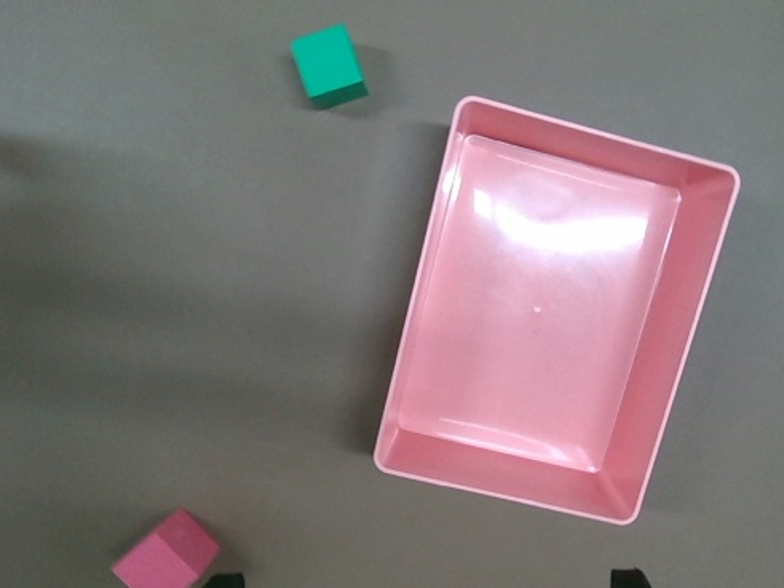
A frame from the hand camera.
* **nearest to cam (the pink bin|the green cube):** the green cube
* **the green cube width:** 1.9 in
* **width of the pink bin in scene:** 10.0 in
